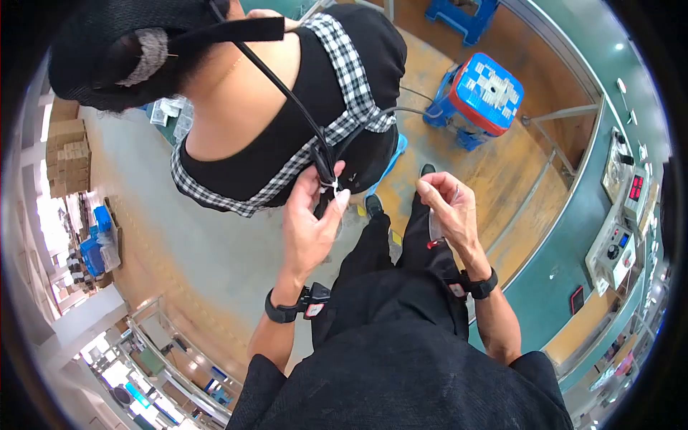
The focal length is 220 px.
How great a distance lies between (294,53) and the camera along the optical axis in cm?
16.5

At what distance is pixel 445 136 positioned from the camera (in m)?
1.130

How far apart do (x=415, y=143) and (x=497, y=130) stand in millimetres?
565

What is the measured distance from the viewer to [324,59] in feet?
0.574

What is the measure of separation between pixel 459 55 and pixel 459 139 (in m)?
0.598

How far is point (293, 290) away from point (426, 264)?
1.065ft

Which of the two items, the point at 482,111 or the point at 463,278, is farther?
the point at 482,111

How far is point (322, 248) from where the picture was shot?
0.847 feet

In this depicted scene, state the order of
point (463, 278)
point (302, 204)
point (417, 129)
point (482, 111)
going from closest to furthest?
point (302, 204) → point (463, 278) → point (482, 111) → point (417, 129)

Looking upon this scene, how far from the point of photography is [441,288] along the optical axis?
386 millimetres

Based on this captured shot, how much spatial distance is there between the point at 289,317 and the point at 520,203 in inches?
63.28

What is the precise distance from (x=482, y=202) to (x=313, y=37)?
4.573 feet

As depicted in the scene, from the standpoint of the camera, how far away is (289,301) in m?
0.280

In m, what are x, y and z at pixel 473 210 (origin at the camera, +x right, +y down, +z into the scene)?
(0.191, -0.002, 0.282)

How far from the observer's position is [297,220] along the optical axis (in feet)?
0.837

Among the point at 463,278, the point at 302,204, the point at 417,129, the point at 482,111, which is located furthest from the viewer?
the point at 417,129

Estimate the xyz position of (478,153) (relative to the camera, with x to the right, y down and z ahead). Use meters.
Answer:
(0.821, -0.350, 1.112)

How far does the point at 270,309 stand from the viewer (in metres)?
0.285

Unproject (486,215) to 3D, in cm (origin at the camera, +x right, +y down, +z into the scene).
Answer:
(94.7, 2.5, 122.1)

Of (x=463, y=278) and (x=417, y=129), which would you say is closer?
(x=463, y=278)

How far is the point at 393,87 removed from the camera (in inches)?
9.89

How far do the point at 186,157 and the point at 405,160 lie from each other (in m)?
1.200
